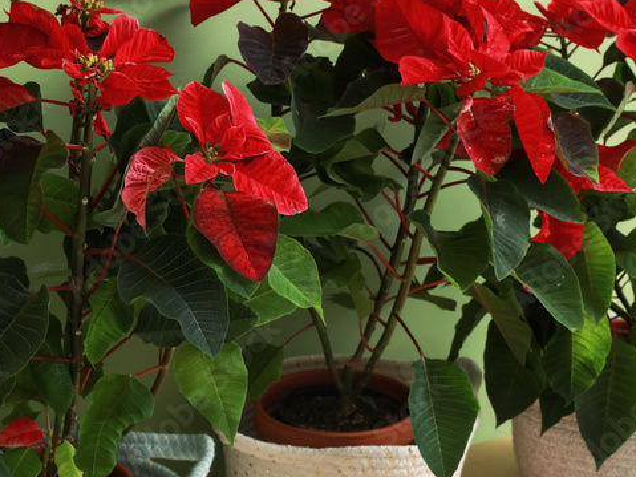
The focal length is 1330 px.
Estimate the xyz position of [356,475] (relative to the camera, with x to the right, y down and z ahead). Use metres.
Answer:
(0.04, 0.22, 1.23)

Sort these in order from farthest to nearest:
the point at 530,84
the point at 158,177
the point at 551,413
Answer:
the point at 551,413 → the point at 530,84 → the point at 158,177

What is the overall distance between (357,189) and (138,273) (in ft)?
0.87

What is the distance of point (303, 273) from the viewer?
103 centimetres

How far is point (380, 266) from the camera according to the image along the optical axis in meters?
1.35

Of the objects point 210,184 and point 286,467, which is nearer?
point 210,184

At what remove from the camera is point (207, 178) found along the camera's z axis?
36.0 inches

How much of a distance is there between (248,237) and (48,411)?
0.36 meters

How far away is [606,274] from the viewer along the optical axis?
3.98ft

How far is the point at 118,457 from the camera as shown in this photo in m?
1.25

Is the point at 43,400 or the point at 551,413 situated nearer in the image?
the point at 43,400

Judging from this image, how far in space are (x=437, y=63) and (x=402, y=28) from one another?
0.05 meters

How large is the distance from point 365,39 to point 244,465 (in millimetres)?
417

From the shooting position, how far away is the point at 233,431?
1.07 meters

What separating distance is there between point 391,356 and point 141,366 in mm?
317

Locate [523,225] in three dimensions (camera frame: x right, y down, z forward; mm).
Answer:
(165, -11, 1075)

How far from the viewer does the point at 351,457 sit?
4.01 ft

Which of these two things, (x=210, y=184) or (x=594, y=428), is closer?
(x=210, y=184)

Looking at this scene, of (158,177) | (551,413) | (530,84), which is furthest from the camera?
(551,413)

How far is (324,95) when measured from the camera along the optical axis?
119 centimetres

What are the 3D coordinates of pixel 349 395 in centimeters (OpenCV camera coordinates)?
(3, 15, 131)

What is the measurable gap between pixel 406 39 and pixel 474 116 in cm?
10

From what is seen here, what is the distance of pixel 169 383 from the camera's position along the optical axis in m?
1.37
